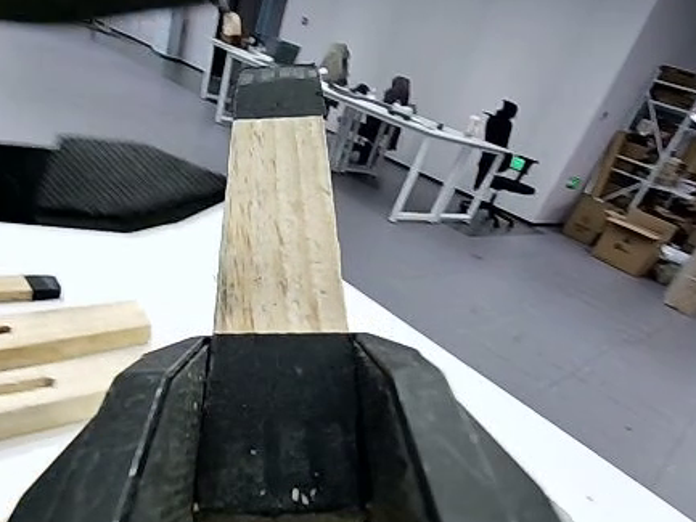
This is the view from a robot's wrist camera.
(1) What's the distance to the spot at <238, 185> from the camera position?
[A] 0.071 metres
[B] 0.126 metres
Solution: B
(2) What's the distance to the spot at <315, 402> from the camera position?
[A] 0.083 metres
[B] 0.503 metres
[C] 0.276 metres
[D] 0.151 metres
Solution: A
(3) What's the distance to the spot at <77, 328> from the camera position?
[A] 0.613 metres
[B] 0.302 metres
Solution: B
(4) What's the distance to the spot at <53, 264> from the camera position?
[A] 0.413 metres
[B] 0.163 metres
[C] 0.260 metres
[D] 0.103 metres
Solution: A
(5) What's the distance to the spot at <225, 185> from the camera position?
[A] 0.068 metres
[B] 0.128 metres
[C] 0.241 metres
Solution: B
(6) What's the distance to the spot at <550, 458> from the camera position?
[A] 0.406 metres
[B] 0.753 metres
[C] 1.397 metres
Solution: A
